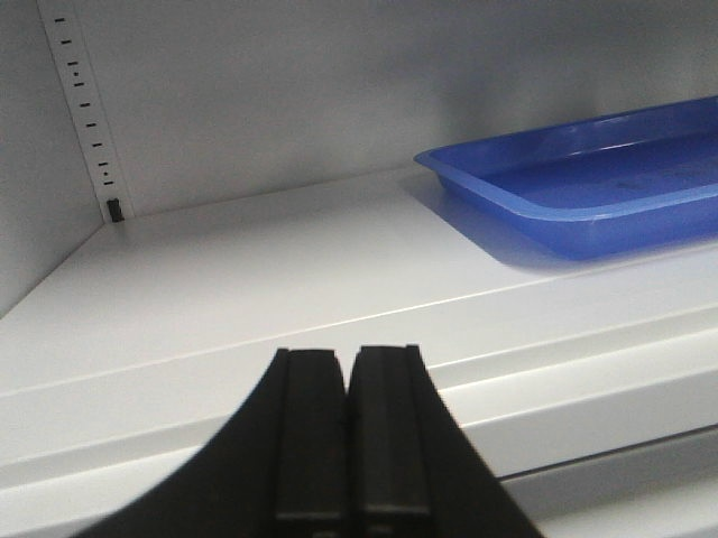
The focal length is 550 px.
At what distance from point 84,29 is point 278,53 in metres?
0.18

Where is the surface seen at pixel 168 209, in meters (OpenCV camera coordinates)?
(-0.188, -0.038, 0.588)

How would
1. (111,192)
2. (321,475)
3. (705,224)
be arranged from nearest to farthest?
(321,475) < (705,224) < (111,192)

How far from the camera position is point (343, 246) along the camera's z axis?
1.254ft

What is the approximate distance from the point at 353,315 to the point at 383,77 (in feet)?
1.22

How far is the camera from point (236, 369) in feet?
0.81

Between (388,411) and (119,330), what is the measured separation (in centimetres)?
25.7

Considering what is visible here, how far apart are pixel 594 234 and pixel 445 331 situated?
3.48 inches

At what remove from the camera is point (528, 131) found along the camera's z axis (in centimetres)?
50.2

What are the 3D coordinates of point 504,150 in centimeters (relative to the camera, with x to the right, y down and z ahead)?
(14.2, -8.4, 49.8)

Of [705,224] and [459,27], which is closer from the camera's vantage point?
[705,224]

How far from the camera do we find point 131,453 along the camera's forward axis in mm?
201

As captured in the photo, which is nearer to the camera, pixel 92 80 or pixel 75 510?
pixel 75 510

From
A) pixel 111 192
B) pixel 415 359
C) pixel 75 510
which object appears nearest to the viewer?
pixel 415 359

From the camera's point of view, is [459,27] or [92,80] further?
[459,27]

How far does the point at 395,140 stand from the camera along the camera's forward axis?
60.2 centimetres

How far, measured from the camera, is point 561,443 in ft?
0.66

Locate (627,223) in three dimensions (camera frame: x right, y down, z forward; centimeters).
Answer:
(13.3, -1.0, 26.4)

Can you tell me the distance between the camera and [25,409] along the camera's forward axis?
0.787 feet

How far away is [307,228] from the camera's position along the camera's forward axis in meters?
0.44

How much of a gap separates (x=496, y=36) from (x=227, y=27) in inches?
10.98

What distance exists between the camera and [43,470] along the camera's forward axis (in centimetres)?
19.9

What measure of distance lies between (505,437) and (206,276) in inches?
9.17
